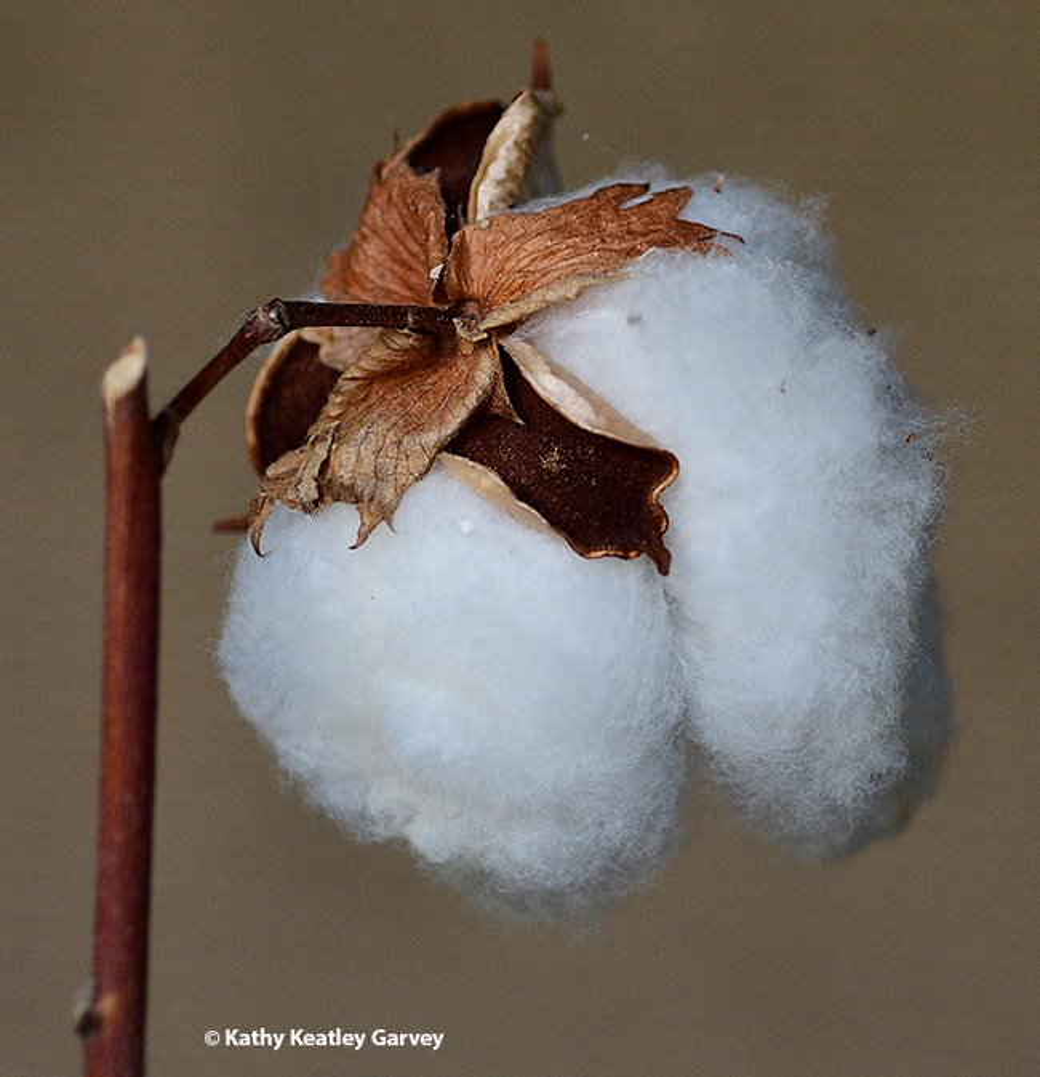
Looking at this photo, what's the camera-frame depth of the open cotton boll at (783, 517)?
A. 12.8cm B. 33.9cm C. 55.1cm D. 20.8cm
D
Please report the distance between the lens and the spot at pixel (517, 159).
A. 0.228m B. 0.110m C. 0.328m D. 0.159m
A
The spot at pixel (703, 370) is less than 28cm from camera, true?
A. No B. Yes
B
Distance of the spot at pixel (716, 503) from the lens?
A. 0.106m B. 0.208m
B
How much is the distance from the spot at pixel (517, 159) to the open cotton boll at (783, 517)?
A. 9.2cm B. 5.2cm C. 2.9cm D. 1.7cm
B
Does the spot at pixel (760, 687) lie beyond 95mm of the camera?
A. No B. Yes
B
